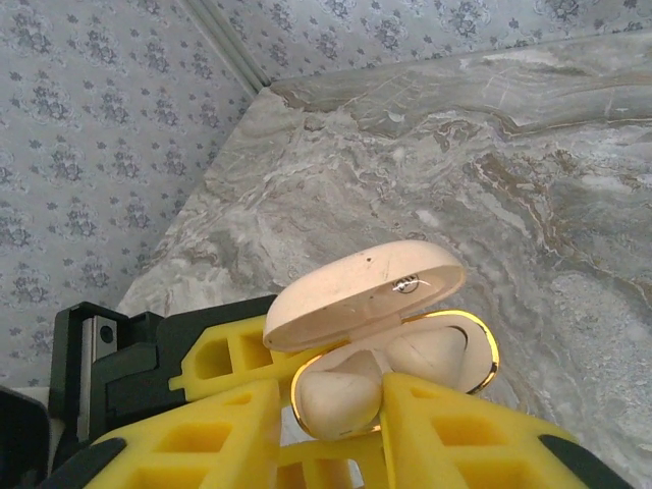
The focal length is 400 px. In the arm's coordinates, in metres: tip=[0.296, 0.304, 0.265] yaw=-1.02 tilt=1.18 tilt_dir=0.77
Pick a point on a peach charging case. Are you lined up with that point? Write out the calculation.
Peach charging case: pixel (367, 290)
Spot straight below the gripper: (331, 395)
Offset right in the picture ≈ 0.017 m
Offset up in the picture ≈ 0.018 m
Picture right, in the arm's axes = (cos(yaw), sin(yaw)) = (cos(-1.02), sin(-1.02)) = (0.523, -0.852)
Picture up, in the arm's axes = (-sin(yaw), cos(yaw)) = (0.852, 0.523)
Move = offset right × picture right + offset up × picture up = 0.017 × (0.523, -0.852) + 0.018 × (0.852, 0.523) = (0.024, -0.005) m
Goal = tip + move = (0.296, 0.304) + (0.024, -0.005) = (0.320, 0.299) m
Length of the move = √(0.024² + (-0.005)²) = 0.025 m
Lined up (within 0.02 m)? 0.025 ≥ 0.02, so no
